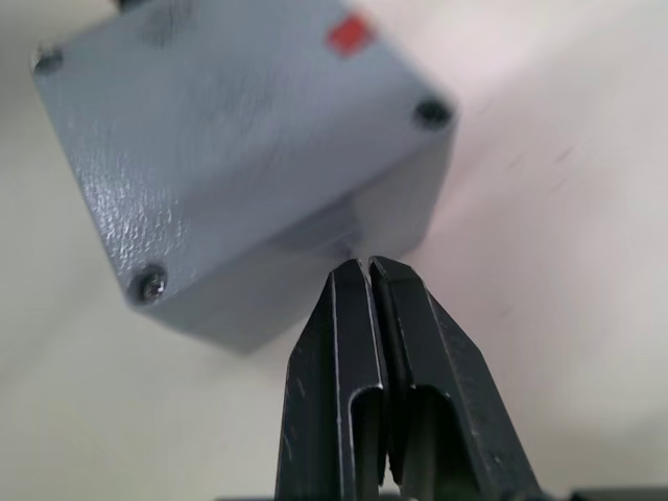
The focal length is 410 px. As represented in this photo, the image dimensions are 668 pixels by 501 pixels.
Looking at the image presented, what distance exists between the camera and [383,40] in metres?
0.09

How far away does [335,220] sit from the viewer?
8.6cm

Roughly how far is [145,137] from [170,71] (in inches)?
0.74

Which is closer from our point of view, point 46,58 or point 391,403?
point 391,403

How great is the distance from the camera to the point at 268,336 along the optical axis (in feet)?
0.36

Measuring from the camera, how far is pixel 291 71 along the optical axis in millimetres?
92

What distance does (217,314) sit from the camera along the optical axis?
9.2cm

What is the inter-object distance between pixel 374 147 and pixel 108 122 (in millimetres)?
62

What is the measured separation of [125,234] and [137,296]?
0.01 metres

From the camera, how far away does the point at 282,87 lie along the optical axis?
91 millimetres

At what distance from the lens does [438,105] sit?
0.276 ft

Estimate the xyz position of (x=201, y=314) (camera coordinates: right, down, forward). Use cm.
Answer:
(-2.8, 1.4, 8.8)

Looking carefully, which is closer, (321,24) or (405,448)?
(405,448)

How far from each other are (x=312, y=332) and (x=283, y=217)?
2.3 centimetres

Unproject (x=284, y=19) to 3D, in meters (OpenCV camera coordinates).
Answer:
(-0.012, -0.056, 0.098)

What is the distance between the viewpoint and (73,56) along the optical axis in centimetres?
10.3

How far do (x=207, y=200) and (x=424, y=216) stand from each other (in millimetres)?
56

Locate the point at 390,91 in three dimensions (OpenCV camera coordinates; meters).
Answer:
(0.012, -0.033, 0.087)

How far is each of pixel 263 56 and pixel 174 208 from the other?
4.1 centimetres

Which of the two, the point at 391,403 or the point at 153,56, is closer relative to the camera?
the point at 391,403

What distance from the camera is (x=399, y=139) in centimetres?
8.2
